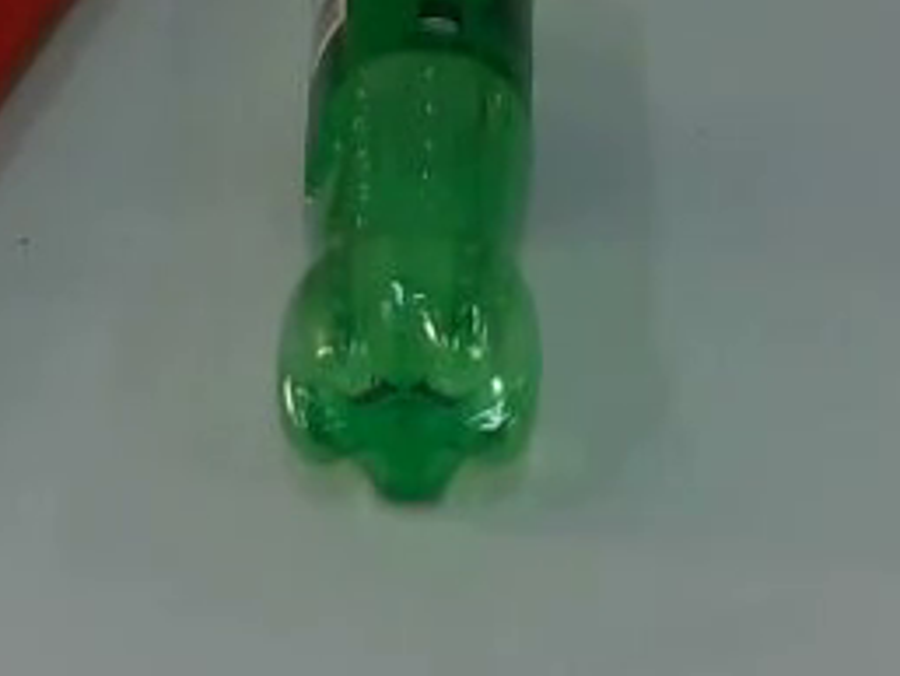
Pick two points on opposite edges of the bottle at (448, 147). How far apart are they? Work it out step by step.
Actual size ≈ 5.6 cm
Opposite edges: (306, 147), (527, 147)
Apparent size = 527 - 306 = 221 px
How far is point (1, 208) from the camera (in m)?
0.580
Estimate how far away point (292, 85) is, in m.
0.608
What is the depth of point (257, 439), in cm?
52.1
